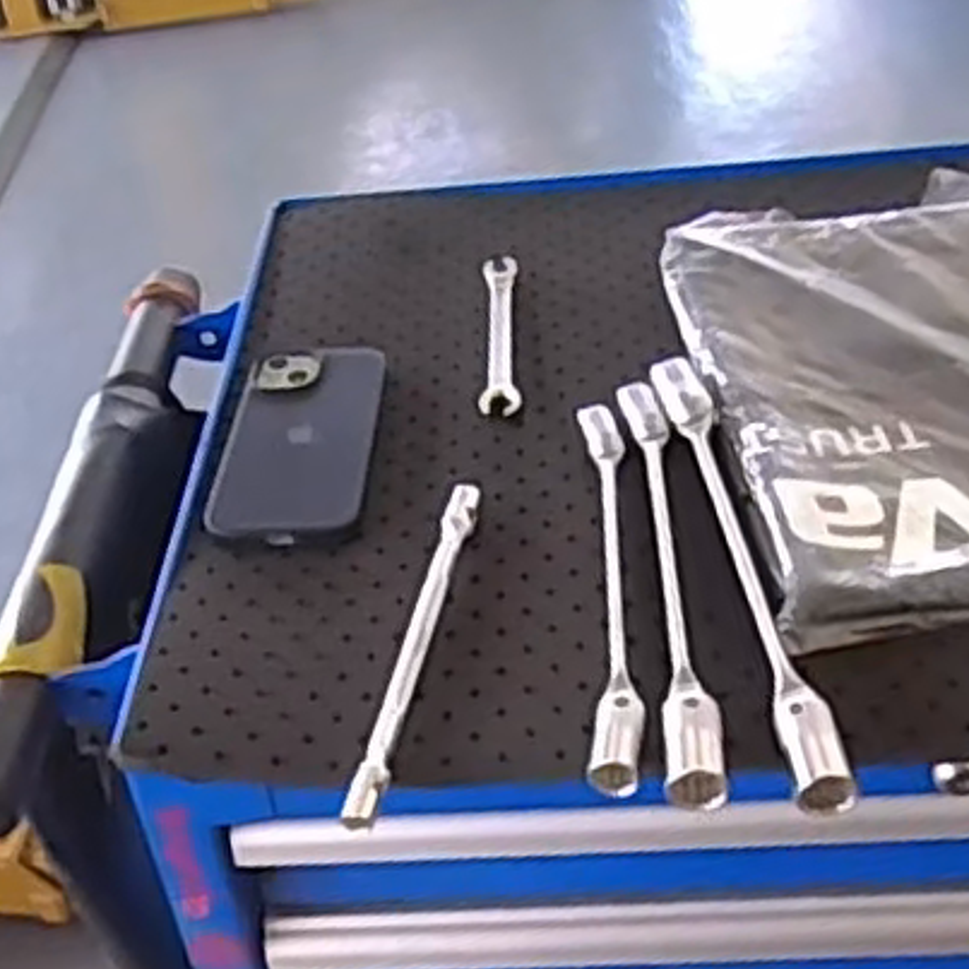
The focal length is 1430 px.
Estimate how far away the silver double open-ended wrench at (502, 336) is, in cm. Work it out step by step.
Opposite edges: (505, 255), (499, 417)
Physical size parallel to the image plane ~ 9.2 cm
Apparent size = sqrt((505 - 499)**2 + (417 - 255)**2) = 162 px
Depth = focal length * physical size / apparent size = 1430 * 9.2 / 162 = 81.2 cm
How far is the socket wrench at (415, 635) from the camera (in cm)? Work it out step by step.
Opposite edges: (472, 484), (354, 829)
Physical size parallel to the image plane ~ 15.6 cm
Apparent size = sqrt((472 - 354)**2 + (829 - 484)**2) = 365 px
Depth = focal length * physical size / apparent size = 1430 * 15.6 / 365 = 61.1 cm
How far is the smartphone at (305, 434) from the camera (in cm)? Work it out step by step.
Opposite edges: (291, 352), (291, 546)
Physical size parallel to the image plane ~ 10.0 cm
Apparent size = 546 - 352 = 194 px
Depth = focal length * physical size / apparent size = 1430 * 10.0 / 194 = 73.7 cm
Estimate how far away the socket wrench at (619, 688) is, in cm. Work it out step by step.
Opposite edges: (607, 405), (617, 797)
Physical size parallel to the image plane ~ 17.2 cm
Apparent size = sqrt((617 - 607)**2 + (797 - 405)**2) = 392 px
Depth = focal length * physical size / apparent size = 1430 * 17.2 / 392 = 62.7 cm
